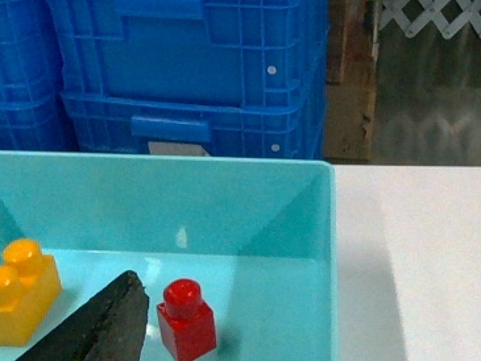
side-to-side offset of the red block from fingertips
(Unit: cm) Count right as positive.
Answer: -10.0
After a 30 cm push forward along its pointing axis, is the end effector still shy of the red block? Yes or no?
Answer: No
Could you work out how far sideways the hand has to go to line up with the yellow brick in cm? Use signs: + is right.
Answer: -22.4
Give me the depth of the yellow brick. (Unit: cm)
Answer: 38.0
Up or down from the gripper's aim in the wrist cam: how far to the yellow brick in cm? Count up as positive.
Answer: -20.5
